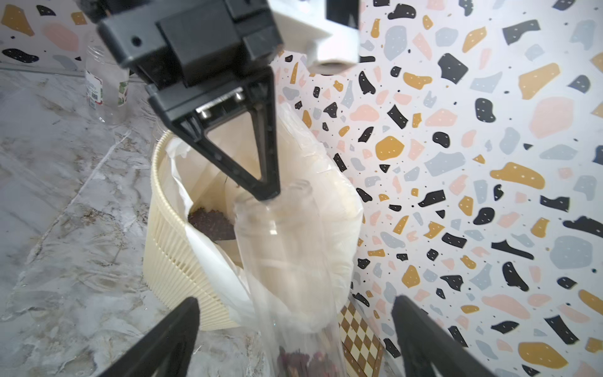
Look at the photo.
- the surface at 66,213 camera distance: 35.7 centimetres
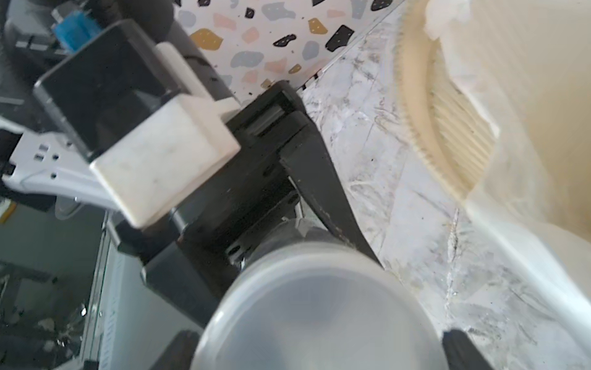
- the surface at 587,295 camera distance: 8.6 centimetres
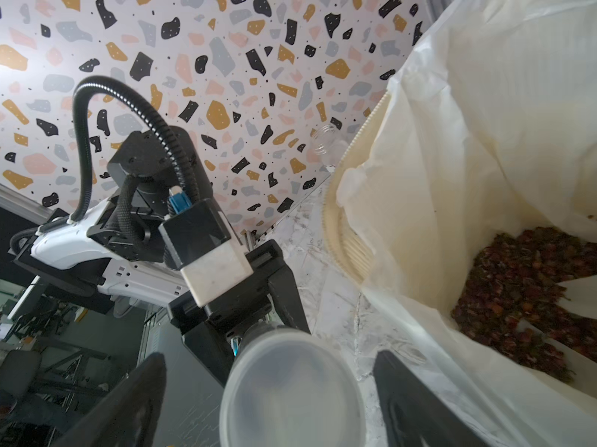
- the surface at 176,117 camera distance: 58.6 centimetres
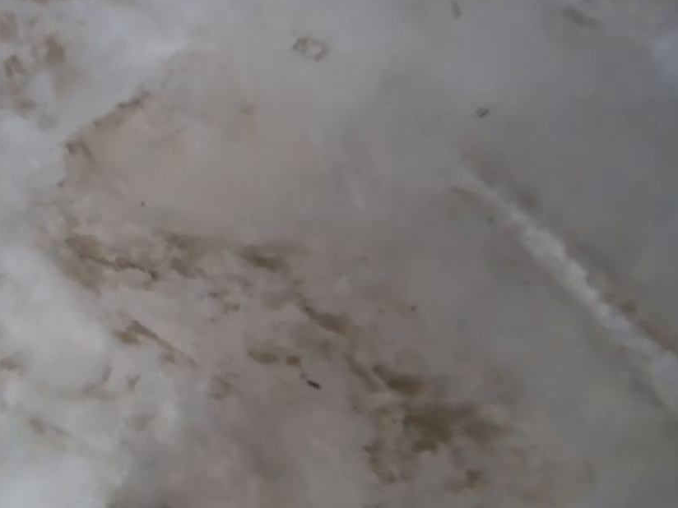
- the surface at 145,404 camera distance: 9.7 centimetres
